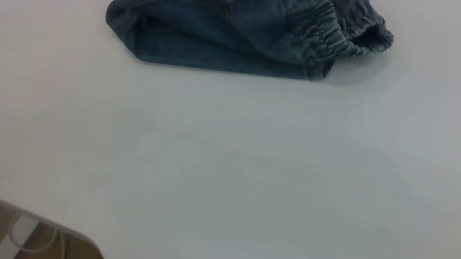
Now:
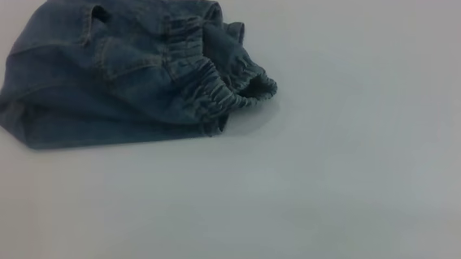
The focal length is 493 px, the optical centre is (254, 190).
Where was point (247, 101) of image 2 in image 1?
[359, 49]
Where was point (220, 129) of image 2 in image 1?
[323, 75]
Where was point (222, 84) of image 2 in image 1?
[337, 27]
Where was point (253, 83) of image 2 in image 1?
[369, 32]
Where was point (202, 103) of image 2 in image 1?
[311, 44]
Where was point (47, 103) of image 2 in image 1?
[160, 16]
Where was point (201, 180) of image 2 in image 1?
[293, 123]
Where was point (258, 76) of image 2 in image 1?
[376, 26]
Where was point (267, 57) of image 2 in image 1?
[389, 7]
